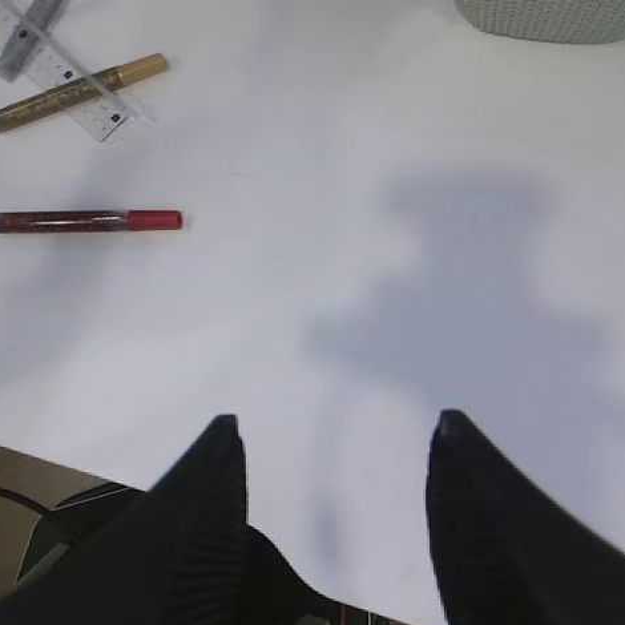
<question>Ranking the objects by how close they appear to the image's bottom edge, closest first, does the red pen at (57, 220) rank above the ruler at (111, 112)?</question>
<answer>yes</answer>
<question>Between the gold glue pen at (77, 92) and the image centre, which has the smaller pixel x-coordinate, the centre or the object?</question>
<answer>the object</answer>
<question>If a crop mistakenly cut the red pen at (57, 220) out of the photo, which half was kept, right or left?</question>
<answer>right</answer>
